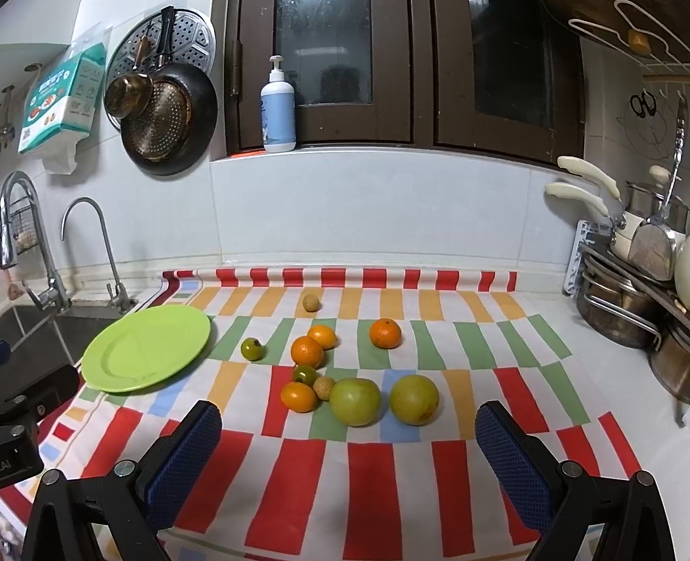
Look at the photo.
(1) For this image, determine the depth of pixel (585,393).
Solution: 27.8 cm
(2) What depth does the camera see pixel (445,472) at?
Solution: 22.3 cm
(3) Quick sanity check: pixel (423,414) more than 34 cm out from the camera?
Solution: No
(4) Calculate the distance from pixel (445,472) to pixel (284,464).
Solution: 14.5 cm
(5) Between pixel (284,464) and pixel (353,112), which is further from where the shot was taken?
Solution: Pixel (353,112)
(6) Distance of pixel (477,175) relative to pixel (423,414)?
Solution: 42.2 cm
(7) Find the difference in distance from the camera, pixel (477,175) versus pixel (373,483).
Solution: 27.3 cm
